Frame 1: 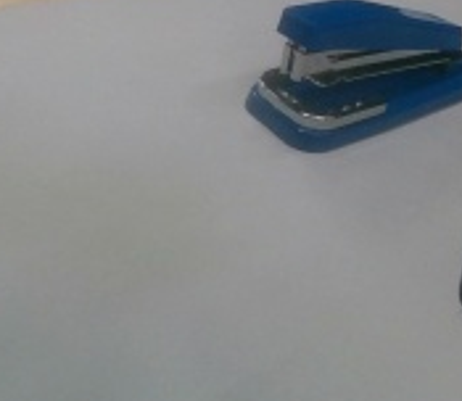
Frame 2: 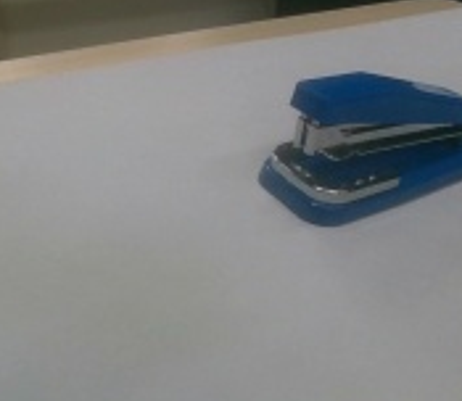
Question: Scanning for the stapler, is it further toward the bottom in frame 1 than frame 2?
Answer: No

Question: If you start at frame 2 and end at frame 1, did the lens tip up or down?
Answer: Down

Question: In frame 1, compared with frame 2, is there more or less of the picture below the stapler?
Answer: More

